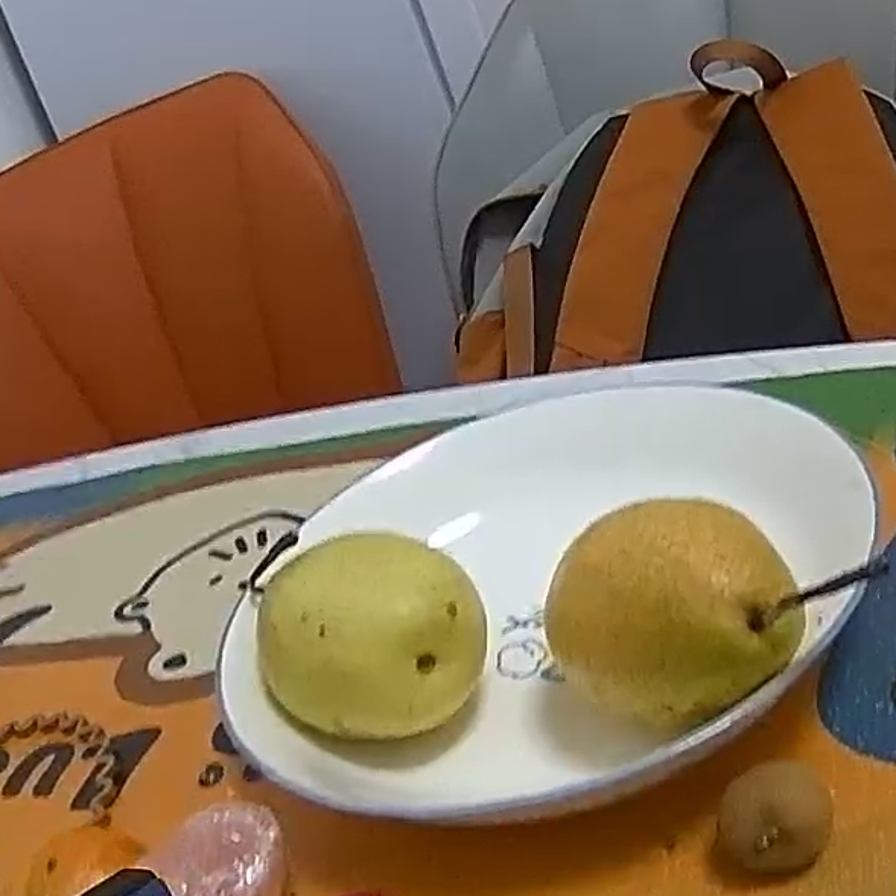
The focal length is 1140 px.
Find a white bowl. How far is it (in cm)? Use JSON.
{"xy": [504, 487], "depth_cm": 41.4}
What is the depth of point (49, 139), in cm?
119.4
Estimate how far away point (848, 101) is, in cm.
66.9
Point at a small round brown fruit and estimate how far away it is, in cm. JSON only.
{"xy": [775, 810], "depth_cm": 25.7}
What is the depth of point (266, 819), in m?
0.305
